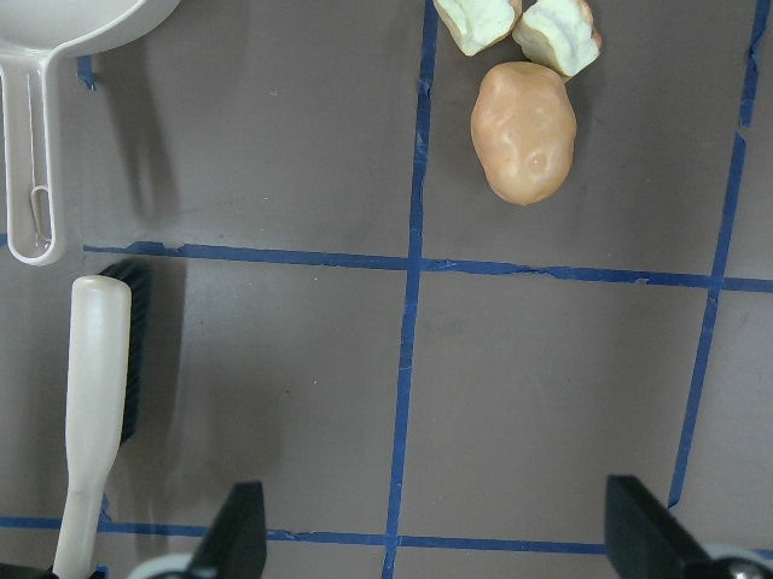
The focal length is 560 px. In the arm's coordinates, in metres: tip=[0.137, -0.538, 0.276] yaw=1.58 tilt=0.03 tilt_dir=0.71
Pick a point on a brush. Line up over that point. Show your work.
Brush: pixel (109, 308)
Spot straight below the gripper: (397, 314)
Error right in the image ≈ -0.203 m
Error up in the image ≈ 0.016 m
Image right, in the arm's axes = (cos(yaw), sin(yaw)) = (cos(1.58), sin(1.58)) = (-0.009, 1.000)
Image up, in the arm's axes = (-sin(yaw), cos(yaw)) = (-1.000, -0.009)
Move = error right · image right + error up · image up = -0.203 · (-0.009, 1.000) + 0.016 · (-1.000, -0.009) = (-0.014, -0.203) m
New position = tip + move = (0.137, -0.538) + (-0.014, -0.203) = (0.123, -0.741) m
Length of the move = √((-0.014)² + (-0.203)²) = 0.203 m
Lined up before the move (within 0.02 m)? 0.203 ≥ 0.02, so no
